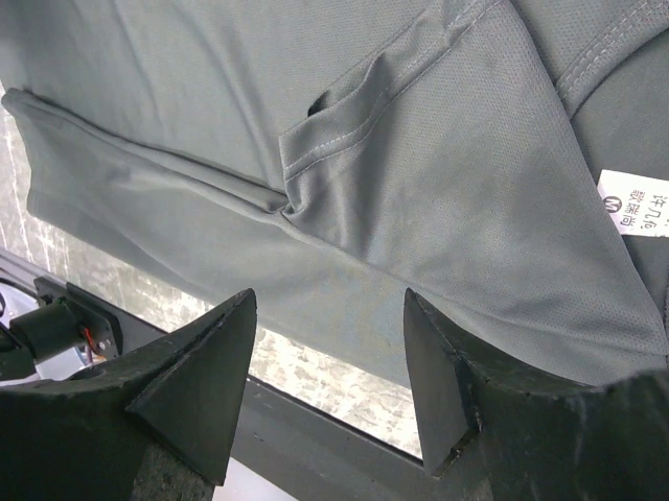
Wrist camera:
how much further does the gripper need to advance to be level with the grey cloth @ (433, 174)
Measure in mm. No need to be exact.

about 73 millimetres

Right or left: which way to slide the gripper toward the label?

right

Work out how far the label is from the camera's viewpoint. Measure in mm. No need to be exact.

about 156 millimetres

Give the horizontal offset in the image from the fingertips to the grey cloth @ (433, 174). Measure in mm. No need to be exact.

right by 48 millimetres

